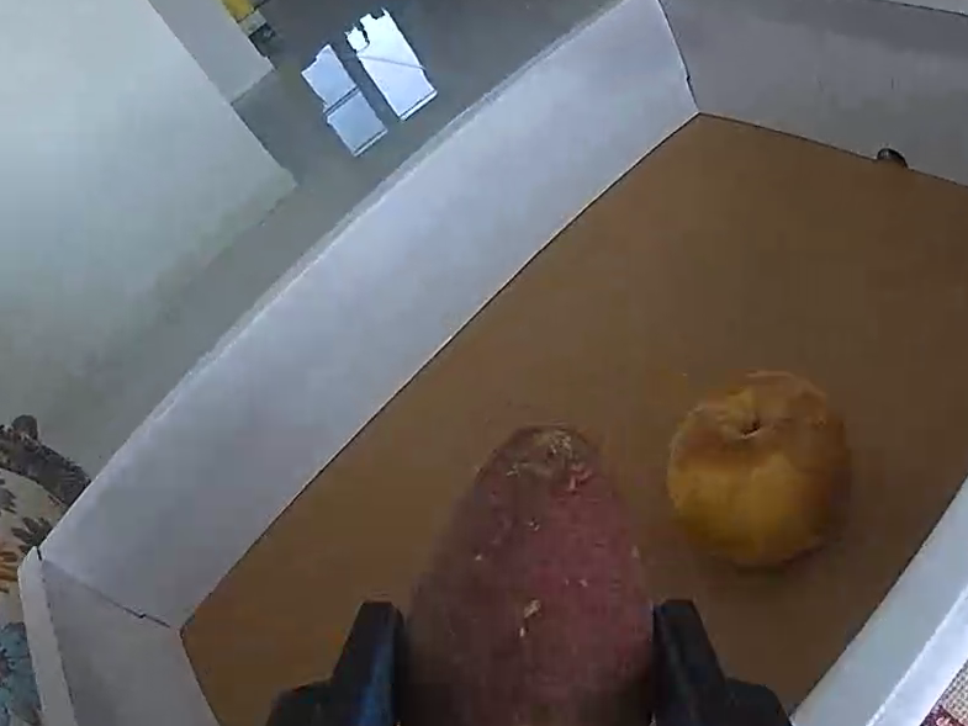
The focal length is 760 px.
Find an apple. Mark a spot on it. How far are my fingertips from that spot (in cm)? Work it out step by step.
Where the fingertips would meet: at (528, 637), depth ≈ 12.9 cm
Apple: at (758, 469), depth ≈ 22.6 cm
Forward = object depth − fingertip depth = 22.6 − 12.9 = 9.7 cm
Right of the fingertips ≈ 7.2 cm
Down from the fingertips ≈ -2.4 cm
Straight-line distance = √(forward² + right² + down²) = √(9.7² + 7.2² + (-2.4)²) = 12.3 cm
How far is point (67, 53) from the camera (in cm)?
139.3
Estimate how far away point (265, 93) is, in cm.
270.1
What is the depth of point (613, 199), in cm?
42.0
